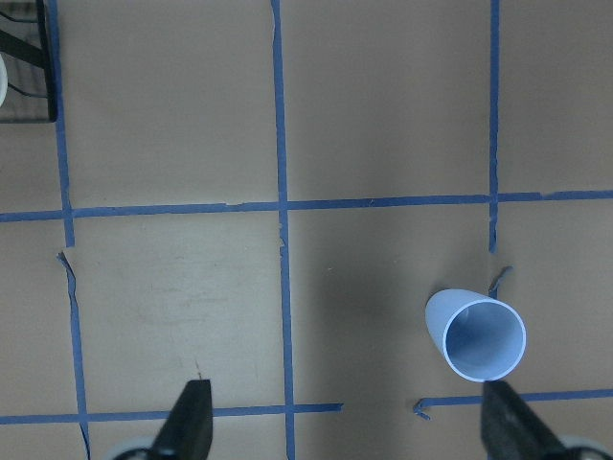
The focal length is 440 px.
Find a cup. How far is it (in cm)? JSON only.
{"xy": [475, 330], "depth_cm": 49.8}
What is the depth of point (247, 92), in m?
0.49
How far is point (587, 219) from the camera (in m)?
0.52
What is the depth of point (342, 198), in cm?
50.5
